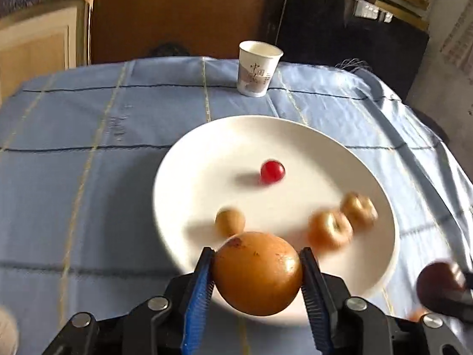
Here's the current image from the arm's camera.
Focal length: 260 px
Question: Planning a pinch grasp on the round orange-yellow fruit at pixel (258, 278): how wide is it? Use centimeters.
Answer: Somewhere near 3.8 cm.

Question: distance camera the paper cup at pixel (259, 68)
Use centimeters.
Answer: Roughly 39.3 cm from the viewpoint.

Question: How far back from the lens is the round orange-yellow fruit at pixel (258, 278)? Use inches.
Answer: The round orange-yellow fruit at pixel (258, 278) sits about 3.9 in away.

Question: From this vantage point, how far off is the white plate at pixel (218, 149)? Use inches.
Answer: Its depth is about 12.0 in.

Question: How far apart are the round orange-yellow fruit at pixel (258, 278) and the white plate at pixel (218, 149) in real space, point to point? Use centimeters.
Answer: Approximately 22.8 cm.

